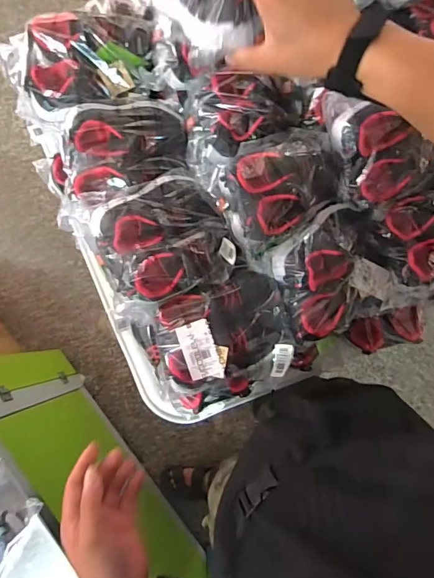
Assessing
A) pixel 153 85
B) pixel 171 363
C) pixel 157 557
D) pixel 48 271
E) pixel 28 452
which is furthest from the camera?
pixel 48 271

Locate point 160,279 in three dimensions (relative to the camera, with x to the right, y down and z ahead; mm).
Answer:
(-80, -13, 609)

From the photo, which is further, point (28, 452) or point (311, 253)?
point (28, 452)

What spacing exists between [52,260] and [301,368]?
3.571 ft

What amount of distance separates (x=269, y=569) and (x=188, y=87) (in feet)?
2.169

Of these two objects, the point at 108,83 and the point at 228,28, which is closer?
the point at 228,28

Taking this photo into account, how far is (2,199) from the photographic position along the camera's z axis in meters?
1.548

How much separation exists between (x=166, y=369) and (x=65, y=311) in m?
1.005

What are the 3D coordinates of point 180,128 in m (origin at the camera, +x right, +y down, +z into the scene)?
(-0.060, -0.263, 0.700)

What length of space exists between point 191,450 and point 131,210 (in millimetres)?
1083

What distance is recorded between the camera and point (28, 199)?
1.571m

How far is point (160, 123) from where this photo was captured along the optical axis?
0.682 metres

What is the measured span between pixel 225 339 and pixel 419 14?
1.937 ft

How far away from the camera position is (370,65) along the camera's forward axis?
1.190 feet

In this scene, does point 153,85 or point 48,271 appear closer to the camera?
point 153,85

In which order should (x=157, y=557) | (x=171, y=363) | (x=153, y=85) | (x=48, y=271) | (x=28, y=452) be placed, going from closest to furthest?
1. (x=171, y=363)
2. (x=153, y=85)
3. (x=28, y=452)
4. (x=157, y=557)
5. (x=48, y=271)

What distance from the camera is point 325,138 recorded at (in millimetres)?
656

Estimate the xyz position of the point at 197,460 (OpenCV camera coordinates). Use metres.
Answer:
(-0.067, 0.587, 1.456)

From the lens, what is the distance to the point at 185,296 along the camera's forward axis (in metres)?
0.635

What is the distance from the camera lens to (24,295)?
149.3 cm

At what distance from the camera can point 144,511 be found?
4.568ft

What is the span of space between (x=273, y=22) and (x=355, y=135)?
0.273 m

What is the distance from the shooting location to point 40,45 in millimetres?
659
